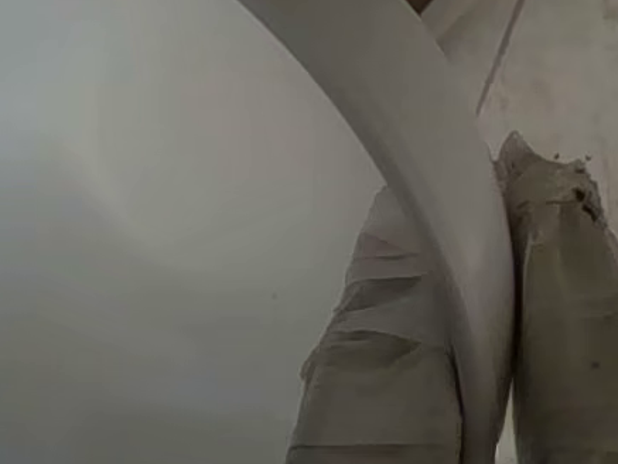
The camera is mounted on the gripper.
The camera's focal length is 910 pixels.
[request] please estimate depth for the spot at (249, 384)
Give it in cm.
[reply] 18.4 cm
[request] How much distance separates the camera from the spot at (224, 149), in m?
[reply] 0.172 m
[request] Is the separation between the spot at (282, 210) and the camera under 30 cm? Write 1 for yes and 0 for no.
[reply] 1
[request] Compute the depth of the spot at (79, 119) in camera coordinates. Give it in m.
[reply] 0.172 m
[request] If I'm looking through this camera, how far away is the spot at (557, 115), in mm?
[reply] 688 mm
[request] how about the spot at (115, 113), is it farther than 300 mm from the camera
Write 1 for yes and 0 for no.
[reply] 0
